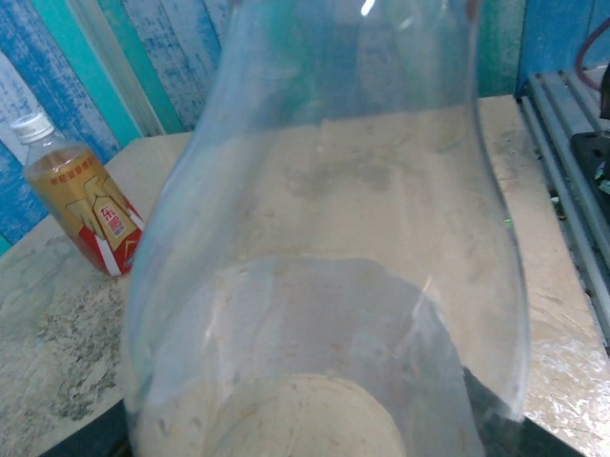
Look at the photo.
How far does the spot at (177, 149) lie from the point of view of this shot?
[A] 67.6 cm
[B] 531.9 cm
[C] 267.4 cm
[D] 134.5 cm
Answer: [A]
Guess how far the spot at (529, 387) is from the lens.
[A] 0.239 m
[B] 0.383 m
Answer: [A]
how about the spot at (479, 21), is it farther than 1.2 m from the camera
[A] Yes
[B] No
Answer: [B]
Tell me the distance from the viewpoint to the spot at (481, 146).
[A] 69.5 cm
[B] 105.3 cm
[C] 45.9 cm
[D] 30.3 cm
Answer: [C]
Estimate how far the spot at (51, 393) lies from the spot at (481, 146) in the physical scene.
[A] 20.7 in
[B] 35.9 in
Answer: [A]
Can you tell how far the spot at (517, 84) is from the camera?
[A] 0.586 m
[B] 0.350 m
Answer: [A]
